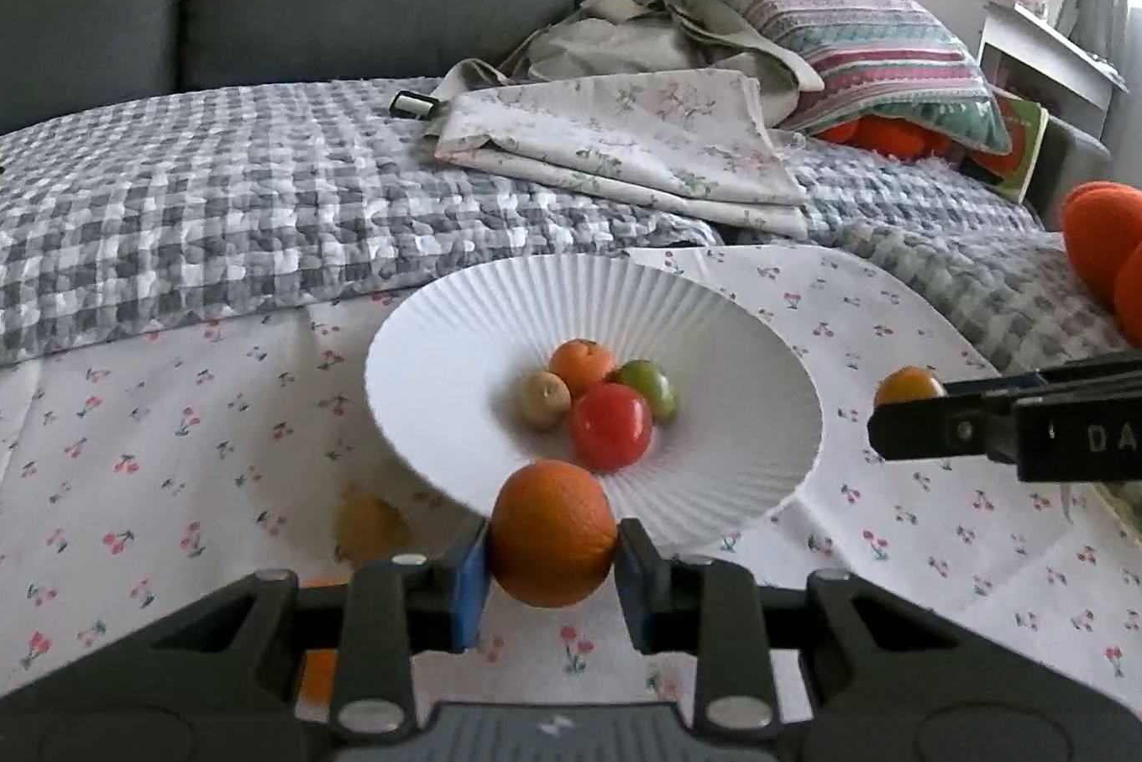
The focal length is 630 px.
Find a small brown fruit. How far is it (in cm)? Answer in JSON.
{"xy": [370, 522], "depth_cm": 23.0}
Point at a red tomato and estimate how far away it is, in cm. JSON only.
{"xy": [611, 426], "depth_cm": 27.3}
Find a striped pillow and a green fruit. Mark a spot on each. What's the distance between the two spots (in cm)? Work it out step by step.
Striped pillow: pixel (874, 48), depth ≈ 56.5 cm
Green fruit: pixel (652, 384), depth ≈ 29.7 cm
Offset across the image ≈ 49.3 cm
Depth offset = 56.5 - 29.7 = 26.8 cm
Total distance = √(offset across the image² + depth offset²) = √(49.3² + 26.8²) = 56.1 cm
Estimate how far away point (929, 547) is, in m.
0.258
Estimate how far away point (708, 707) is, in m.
0.061
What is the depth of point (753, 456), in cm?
27.0
